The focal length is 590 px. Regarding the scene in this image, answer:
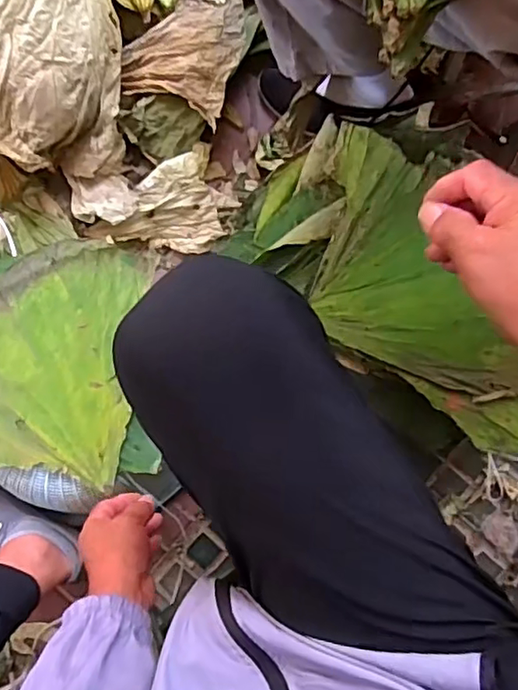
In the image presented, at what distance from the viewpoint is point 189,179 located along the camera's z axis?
2.938ft

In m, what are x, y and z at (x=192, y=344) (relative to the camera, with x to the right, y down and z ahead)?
(-0.044, 0.000, 0.388)

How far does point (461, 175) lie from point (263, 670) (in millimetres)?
382

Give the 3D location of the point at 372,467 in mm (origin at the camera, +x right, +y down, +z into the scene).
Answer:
(74, 80, 381)

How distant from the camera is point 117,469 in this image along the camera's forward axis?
0.725m

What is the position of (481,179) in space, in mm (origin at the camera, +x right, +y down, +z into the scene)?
(151, -113, 408)

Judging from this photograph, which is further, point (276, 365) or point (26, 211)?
point (26, 211)

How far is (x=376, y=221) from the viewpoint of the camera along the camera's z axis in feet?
2.423

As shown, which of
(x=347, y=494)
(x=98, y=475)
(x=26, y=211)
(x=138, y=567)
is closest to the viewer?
(x=347, y=494)

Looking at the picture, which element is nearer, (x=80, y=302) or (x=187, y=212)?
(x=80, y=302)

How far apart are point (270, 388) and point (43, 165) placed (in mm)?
573

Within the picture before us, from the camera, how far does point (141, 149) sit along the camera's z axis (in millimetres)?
889

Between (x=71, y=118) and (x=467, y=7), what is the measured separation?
1.669ft

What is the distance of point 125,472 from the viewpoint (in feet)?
2.430

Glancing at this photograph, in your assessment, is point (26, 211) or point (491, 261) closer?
point (491, 261)

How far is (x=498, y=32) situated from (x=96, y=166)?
1.786ft

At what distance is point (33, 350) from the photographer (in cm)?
74.6

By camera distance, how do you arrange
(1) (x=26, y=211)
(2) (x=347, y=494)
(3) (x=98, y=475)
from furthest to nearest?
(1) (x=26, y=211) → (3) (x=98, y=475) → (2) (x=347, y=494)

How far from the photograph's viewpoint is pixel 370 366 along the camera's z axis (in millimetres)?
752

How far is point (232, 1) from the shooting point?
0.846 metres

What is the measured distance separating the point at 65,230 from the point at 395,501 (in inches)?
26.70

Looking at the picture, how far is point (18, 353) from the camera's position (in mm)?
752

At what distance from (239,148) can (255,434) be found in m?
0.637
